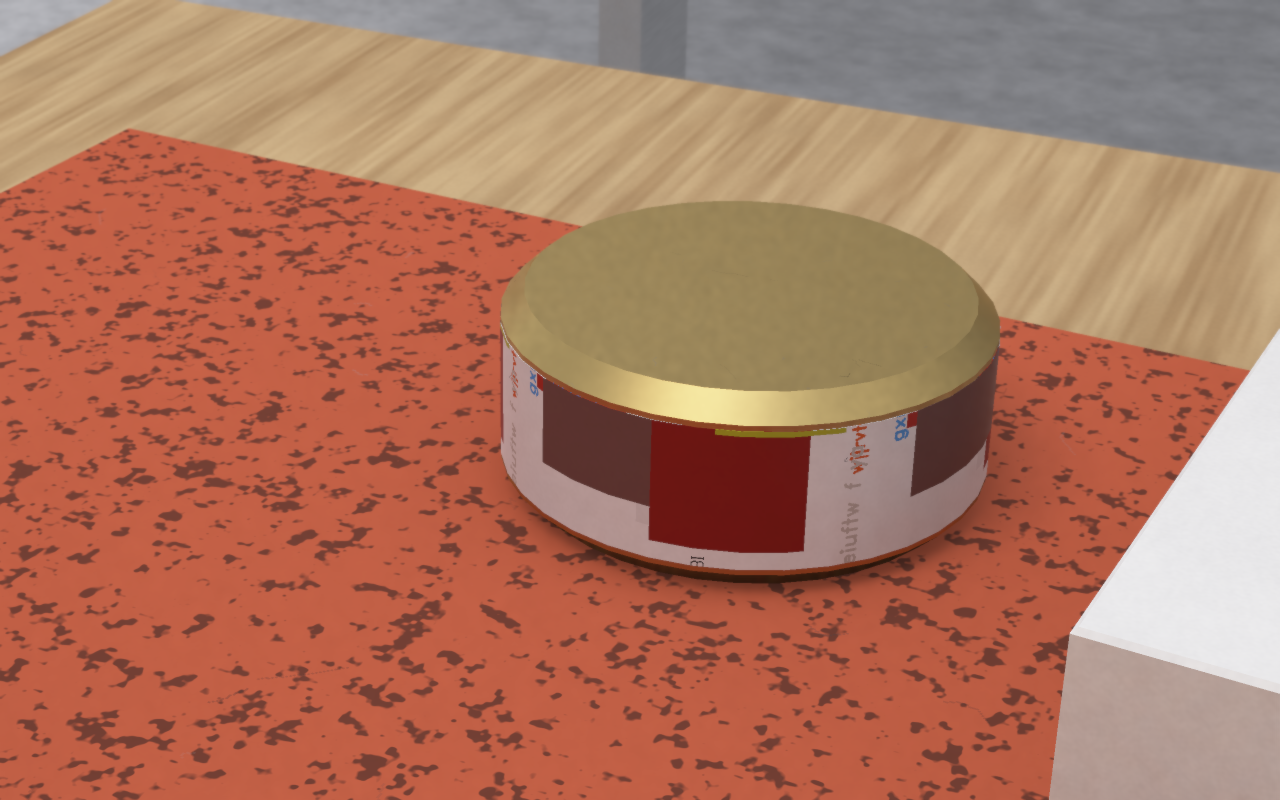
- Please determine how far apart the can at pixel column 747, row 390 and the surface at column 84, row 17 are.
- 331 millimetres.
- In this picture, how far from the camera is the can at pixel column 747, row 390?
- 366 millimetres.
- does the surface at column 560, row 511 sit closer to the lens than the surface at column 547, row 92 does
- Yes.
